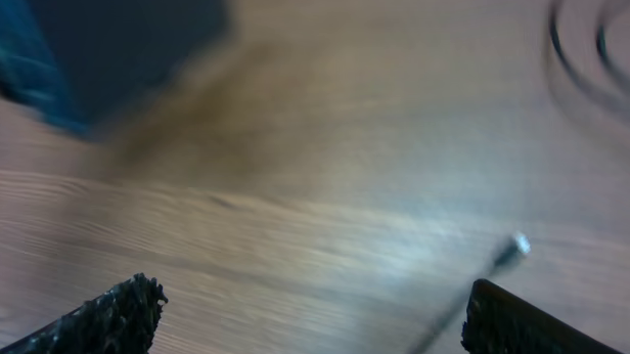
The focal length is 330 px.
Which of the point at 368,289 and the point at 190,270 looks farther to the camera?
the point at 190,270

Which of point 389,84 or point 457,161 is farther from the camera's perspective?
point 389,84

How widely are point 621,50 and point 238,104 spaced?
0.355 m

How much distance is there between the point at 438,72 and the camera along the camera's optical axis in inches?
12.37

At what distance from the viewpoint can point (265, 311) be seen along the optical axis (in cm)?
29.7

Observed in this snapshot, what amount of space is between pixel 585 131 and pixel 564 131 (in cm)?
1.5

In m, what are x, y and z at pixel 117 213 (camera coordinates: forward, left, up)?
(0.377, 0.225, -0.041)

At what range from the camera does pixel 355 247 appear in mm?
290

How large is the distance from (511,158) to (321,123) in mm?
173

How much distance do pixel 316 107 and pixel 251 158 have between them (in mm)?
85

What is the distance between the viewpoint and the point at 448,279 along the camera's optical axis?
0.263 meters

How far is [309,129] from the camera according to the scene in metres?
0.336

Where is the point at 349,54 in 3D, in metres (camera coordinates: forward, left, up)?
(0.348, -0.036, 0.129)

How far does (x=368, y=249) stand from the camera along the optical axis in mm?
287

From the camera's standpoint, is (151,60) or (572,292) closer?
(151,60)

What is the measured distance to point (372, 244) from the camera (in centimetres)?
28.7

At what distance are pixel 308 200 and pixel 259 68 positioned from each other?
169 mm

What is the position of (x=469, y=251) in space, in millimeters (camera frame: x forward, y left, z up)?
(264, -124, -59)

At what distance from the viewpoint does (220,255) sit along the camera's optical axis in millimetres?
325

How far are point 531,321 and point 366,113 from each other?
0.270m

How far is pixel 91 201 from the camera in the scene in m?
0.393

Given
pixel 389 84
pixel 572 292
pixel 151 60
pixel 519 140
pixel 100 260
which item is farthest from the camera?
pixel 100 260

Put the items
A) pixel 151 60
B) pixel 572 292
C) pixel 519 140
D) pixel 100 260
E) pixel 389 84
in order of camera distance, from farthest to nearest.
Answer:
1. pixel 100 260
2. pixel 389 84
3. pixel 519 140
4. pixel 572 292
5. pixel 151 60
